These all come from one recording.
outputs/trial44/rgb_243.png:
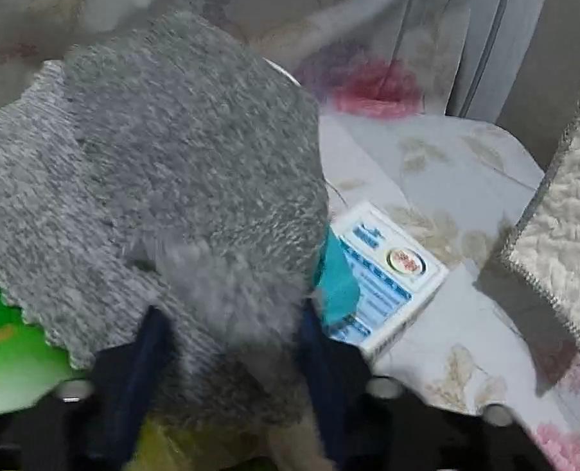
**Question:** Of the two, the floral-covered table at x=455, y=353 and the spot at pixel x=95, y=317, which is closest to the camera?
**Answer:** The spot at pixel x=95, y=317.

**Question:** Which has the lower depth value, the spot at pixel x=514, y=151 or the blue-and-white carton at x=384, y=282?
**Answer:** The blue-and-white carton at x=384, y=282.

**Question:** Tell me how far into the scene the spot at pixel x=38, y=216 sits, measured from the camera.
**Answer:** Approx. 12.4 centimeters.

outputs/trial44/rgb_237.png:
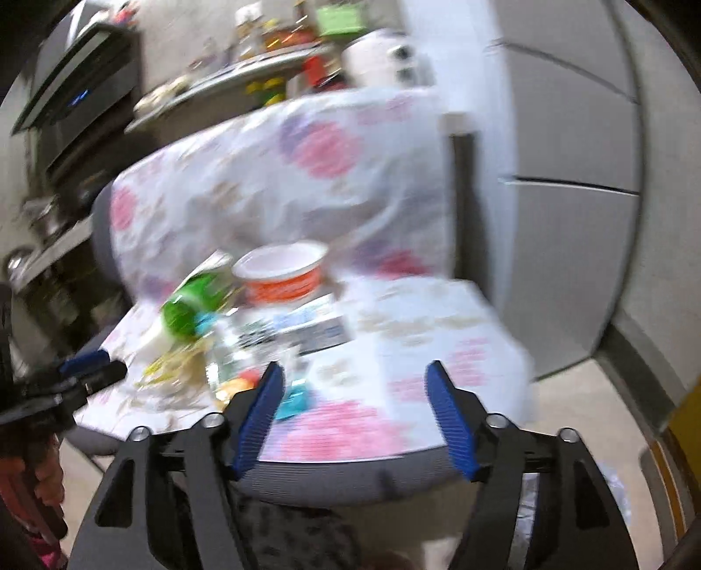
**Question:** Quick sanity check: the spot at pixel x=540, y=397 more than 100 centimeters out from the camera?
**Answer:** No.

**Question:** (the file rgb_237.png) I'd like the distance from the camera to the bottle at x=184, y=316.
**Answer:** Approx. 29.8 centimeters.

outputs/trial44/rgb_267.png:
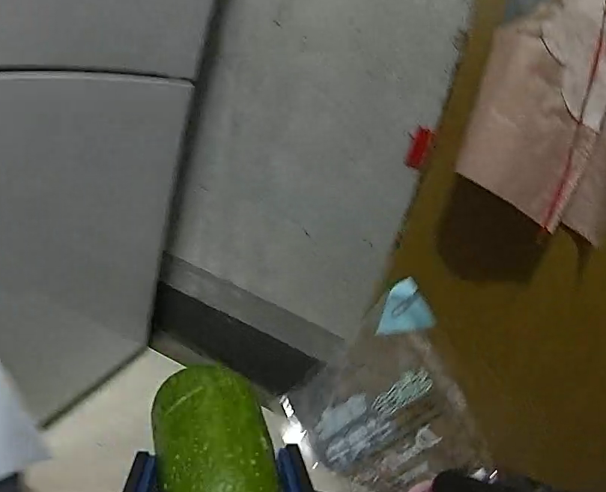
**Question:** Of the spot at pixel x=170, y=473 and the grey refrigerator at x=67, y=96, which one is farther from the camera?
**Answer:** The grey refrigerator at x=67, y=96.

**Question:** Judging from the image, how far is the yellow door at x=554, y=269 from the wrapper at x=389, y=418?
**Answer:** Approx. 65.9 centimeters.

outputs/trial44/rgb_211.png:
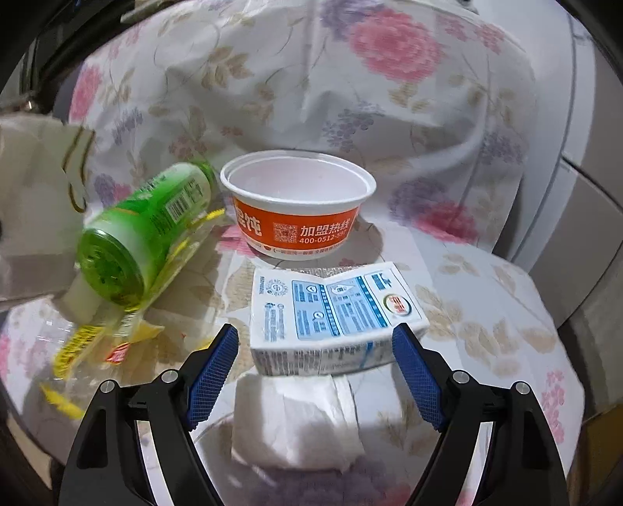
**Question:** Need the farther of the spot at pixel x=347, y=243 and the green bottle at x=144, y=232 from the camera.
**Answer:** The spot at pixel x=347, y=243.

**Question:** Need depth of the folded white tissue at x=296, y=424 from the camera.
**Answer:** Approx. 11.0 centimeters.

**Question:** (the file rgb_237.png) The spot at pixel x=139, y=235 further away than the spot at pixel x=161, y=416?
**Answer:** Yes.

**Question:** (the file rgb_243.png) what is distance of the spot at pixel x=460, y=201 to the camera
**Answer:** Approx. 27.7 centimeters.

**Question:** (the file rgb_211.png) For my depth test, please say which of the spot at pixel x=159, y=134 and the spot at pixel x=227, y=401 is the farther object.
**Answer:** The spot at pixel x=159, y=134.

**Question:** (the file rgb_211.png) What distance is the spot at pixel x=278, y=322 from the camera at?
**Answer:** Approx. 13.3 centimeters.

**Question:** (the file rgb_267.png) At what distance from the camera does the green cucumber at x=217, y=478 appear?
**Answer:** Approx. 9.2 centimeters.

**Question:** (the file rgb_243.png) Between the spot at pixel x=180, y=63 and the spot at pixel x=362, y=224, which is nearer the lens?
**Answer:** The spot at pixel x=180, y=63.

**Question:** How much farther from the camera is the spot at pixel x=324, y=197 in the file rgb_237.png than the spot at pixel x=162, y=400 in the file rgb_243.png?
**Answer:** 33.0 centimeters.

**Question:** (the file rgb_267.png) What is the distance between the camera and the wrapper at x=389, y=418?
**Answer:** Approx. 20.8 centimeters.

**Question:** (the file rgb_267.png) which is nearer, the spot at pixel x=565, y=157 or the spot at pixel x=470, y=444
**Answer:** The spot at pixel x=470, y=444.

